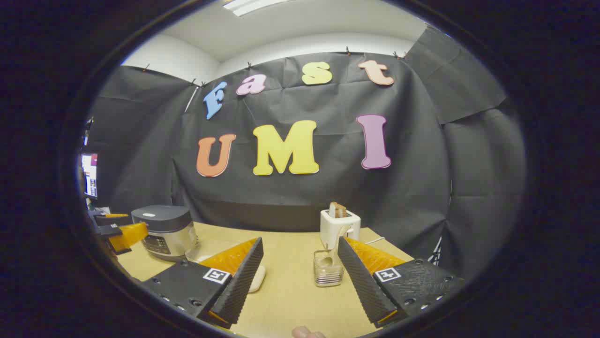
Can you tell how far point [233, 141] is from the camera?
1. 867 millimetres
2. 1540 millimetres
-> 1.
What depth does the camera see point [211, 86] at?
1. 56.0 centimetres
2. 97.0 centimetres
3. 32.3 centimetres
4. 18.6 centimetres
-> 2.
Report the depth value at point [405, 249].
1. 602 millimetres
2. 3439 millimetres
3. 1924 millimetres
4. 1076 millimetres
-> 1.
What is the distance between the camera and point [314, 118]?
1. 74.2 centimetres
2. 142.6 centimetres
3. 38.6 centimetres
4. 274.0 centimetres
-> 1.
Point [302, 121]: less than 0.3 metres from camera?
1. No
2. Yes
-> 1.
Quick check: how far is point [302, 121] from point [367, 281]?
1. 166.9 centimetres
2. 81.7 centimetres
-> 2.
